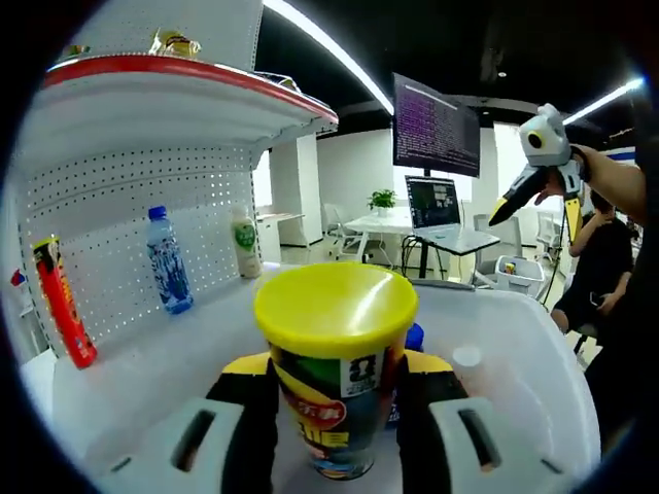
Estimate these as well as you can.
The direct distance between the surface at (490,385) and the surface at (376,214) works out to 2.8 m.
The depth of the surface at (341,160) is 4.7 m.
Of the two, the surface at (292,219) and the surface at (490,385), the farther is the surface at (292,219).
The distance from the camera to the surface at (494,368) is 0.2 m.
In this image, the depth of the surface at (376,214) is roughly 2.9 m.
